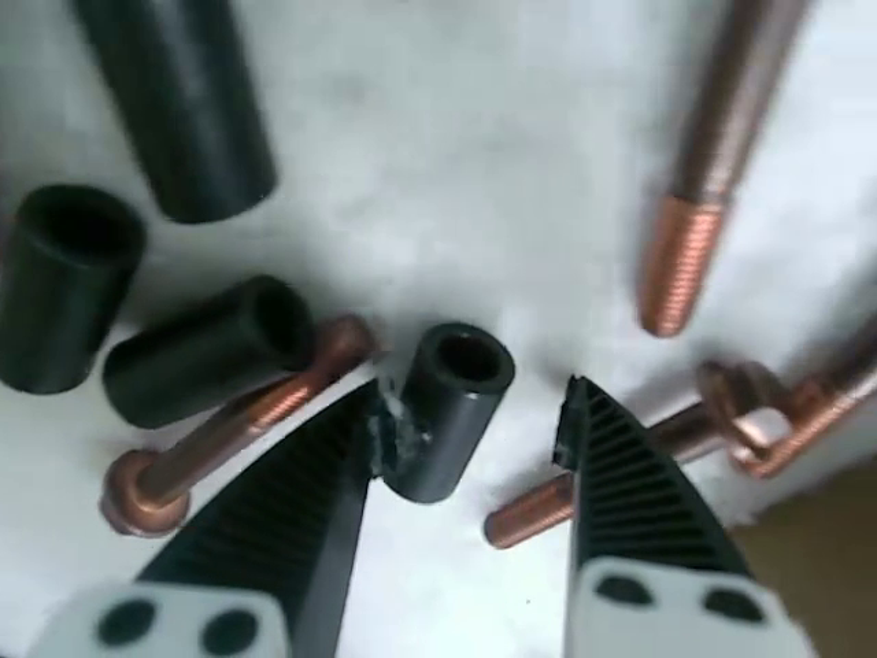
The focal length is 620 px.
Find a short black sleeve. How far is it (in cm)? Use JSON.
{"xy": [451, 411], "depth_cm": 12.3}
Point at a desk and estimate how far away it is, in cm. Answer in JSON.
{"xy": [411, 110], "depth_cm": 10.0}
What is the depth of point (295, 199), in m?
0.110
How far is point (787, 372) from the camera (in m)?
0.137
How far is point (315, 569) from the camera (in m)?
0.088
